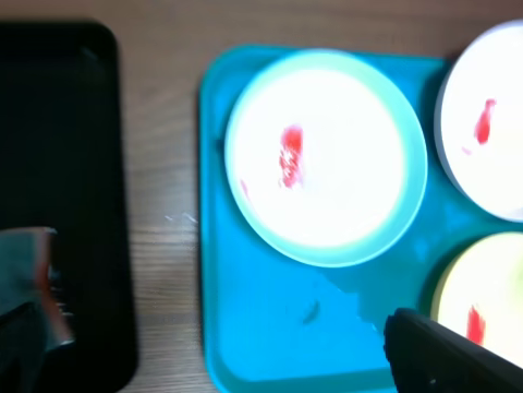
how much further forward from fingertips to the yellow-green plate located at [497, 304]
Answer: about 0.191 m
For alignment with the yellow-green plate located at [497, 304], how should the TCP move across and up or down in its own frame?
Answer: right by 0.273 m; down by 0.171 m
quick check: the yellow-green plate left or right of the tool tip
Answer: right
